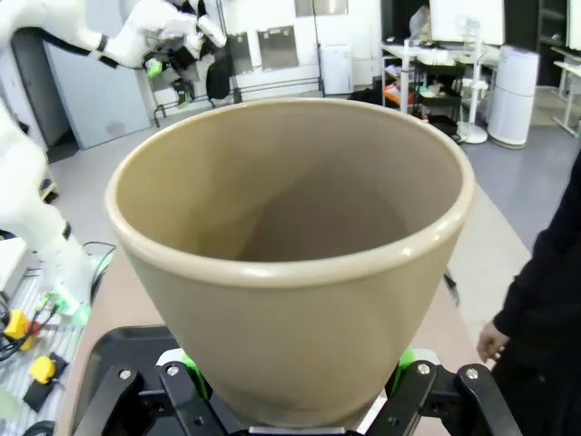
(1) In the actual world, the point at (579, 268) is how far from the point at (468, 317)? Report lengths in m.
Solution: Close to 1.115 meters.
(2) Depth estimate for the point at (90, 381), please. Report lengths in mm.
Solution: About 381 millimeters.
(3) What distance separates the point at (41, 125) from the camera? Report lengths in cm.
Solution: The point at (41, 125) sits about 361.6 centimeters away.
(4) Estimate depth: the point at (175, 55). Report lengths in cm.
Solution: I'd say 56.8 centimeters.
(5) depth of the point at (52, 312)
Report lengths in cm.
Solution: About 61.6 centimeters from the camera.
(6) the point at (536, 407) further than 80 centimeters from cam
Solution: No.
